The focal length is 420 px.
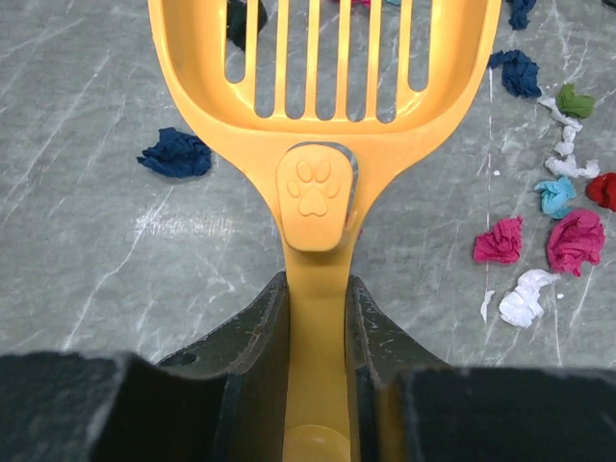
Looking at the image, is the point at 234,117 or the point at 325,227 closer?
the point at 325,227

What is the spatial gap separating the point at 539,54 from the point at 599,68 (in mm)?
77

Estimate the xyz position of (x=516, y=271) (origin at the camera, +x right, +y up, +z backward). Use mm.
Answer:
(211, -41, -405)

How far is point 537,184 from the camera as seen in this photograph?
419 millimetres

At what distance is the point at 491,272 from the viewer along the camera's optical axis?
40.0 centimetres

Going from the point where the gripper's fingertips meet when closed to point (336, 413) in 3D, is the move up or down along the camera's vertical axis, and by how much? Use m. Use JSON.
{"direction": "down", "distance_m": 0.042}

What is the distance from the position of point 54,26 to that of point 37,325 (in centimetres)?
25.7

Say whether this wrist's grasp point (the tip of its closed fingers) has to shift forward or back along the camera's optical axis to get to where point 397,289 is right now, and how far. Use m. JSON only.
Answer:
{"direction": "forward", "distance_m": 0.238}

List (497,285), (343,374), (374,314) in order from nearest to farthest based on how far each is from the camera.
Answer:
(374,314)
(343,374)
(497,285)

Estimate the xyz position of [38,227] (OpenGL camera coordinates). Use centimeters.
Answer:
(-22.1, 0.3, -35.7)

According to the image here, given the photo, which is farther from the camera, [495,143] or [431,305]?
[495,143]

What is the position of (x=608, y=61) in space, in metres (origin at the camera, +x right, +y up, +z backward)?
(0.347, 0.196, -0.450)

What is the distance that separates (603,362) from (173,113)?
491 millimetres

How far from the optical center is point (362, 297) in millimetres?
115

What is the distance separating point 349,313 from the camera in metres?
0.118

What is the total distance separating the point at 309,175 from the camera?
0.111 metres

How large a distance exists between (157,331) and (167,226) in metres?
0.089

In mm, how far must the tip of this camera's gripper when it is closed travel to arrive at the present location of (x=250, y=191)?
245

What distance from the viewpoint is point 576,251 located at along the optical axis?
0.381 metres

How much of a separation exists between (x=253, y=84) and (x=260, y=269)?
240 mm

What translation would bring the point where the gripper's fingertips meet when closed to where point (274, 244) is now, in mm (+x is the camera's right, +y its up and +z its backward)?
(-35, 6, -229)

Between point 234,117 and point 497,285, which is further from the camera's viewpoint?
point 497,285

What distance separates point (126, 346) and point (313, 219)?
0.301 m

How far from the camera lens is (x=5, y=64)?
37.0 cm

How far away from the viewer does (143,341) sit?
1.167 feet

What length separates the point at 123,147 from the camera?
1.224ft

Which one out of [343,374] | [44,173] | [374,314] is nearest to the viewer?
[374,314]
